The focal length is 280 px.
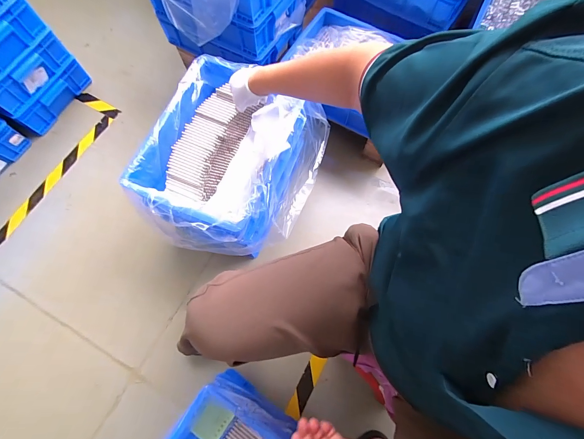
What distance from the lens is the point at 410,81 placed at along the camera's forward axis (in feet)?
0.905

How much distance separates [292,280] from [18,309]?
3.039ft

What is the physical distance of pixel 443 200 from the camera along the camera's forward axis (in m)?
0.228

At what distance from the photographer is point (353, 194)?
1.013m

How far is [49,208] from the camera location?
0.923 meters

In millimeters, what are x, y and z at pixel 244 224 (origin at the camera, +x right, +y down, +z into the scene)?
(-100, 10, 589)

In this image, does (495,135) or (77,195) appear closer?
(495,135)

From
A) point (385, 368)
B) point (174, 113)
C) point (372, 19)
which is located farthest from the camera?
point (372, 19)

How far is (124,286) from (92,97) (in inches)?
28.03

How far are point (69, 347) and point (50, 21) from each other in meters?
1.397

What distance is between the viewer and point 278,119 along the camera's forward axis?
734 mm

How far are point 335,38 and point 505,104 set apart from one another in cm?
87.0

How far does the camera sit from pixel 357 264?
0.455 metres

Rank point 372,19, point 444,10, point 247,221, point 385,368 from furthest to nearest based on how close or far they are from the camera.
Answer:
point 372,19
point 444,10
point 247,221
point 385,368

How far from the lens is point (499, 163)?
0.600 feet

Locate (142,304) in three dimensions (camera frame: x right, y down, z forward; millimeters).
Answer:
(-500, 283, 939)

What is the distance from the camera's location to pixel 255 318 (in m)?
0.375

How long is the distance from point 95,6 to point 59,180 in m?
0.795

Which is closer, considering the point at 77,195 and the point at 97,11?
the point at 77,195

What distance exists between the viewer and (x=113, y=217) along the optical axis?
3.220 ft

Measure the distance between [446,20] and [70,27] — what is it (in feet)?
4.860

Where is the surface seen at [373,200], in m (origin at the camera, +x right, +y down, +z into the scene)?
(0.261, -0.061, 0.904)

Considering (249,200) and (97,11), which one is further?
(97,11)
